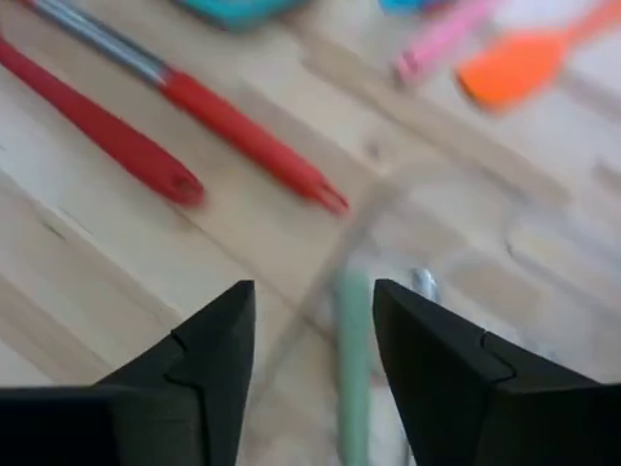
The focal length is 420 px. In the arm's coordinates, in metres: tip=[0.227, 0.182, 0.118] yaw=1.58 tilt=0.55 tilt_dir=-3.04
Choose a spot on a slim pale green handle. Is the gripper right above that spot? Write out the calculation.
Slim pale green handle: at (353, 286)
Spot straight below the gripper: (315, 304)
Error right in the image ≈ 0.021 m
Error up in the image ≈ 0.010 m
Image right, in the arm's axes = (cos(yaw), sin(yaw)) = (cos(1.58), sin(1.58)) = (-0.009, 1.000)
Image up, in the arm's axes = (-sin(yaw), cos(yaw)) = (-1.000, -0.009)
Move = error right * image right + error up * image up = 0.021 * (-0.009, 1.000) + 0.010 * (-1.000, -0.009) = (-0.010, 0.021) m
Target = tip + move = (0.227, 0.182) + (-0.010, 0.021) = (0.217, 0.203) m
Length of the move = sqrt((-0.010)^2 + 0.021^2) = 0.023 m
Lined up (within 0.02 m)? 0.023 >= 0.02, so no
